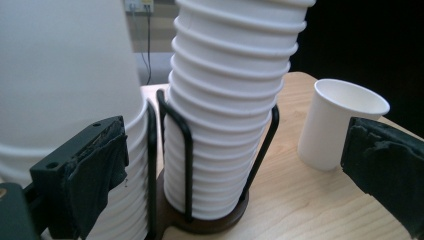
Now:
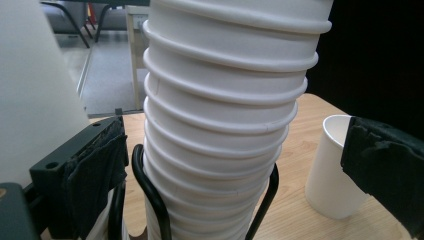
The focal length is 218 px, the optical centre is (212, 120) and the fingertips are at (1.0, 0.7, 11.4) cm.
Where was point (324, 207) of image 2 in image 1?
[314, 161]
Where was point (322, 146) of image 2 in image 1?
[313, 106]
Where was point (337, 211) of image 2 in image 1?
[325, 163]
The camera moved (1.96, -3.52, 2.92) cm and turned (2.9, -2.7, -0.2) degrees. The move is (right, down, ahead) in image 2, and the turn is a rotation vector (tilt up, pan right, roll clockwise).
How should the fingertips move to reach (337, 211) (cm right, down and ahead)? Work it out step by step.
Match in image 1: (325, 163)
Lens distortion: small
With the camera's turn undone = (325, 163) rotated by (-2.9, 2.7, 0.2) degrees = (340, 176)
Shift in y = 176 - 211 = -35 px
Pixels from centre = 176 - 120 = 56 px
Depth = (focal length · move down - pixels from centre · move ahead) / shift = (218 · (-3.52) - 56 · 2.92) / (-35) = (-767.36 - 163.52) / (-35) = -930.88 / (-35) = 26.6 cm
Right of the camera ≈ 15.5 cm
Down from the camera ≈ 11.3 cm
From the fingertips = (right, down, depth) - fingertips = (15.5, 11.3, 26.6) - (1.0, 0.7, 11.4) = (14.5, 10.6, 15.2) cm
Would the fingertips close on that exact spot? no
